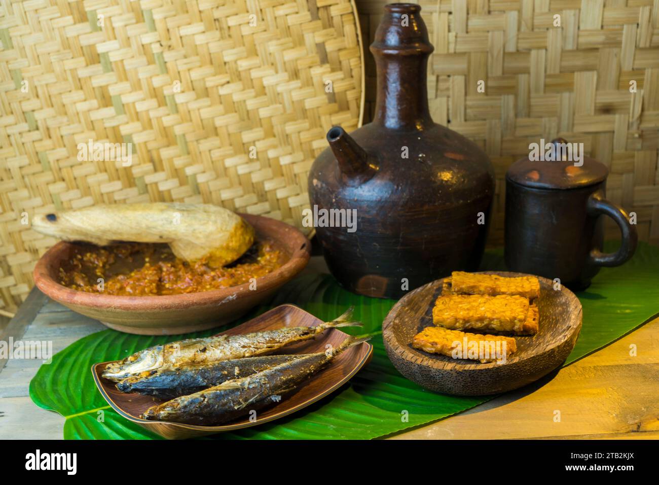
The range from the camera to the tempeh slice at pixel (486, 313) is 832 mm.
From the lens, the mug lid at pixel (557, 167) is about 914 mm away.
The 3D distance between the mug lid at pixel (557, 167) and the black ceramic mug at pixel (562, 221) comes to 48 mm.
